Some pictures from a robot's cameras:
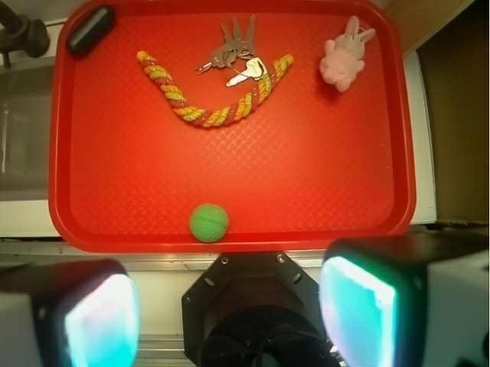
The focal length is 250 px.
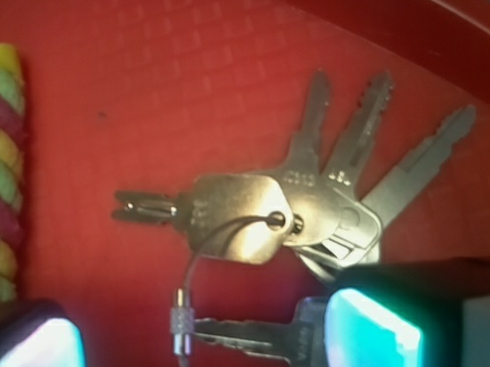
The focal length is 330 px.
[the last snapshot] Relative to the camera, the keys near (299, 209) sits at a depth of 87mm.
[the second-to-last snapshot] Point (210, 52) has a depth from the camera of 293mm.
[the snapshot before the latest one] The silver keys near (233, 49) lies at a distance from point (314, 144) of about 145mm.
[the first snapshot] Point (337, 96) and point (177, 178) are 212mm apart.
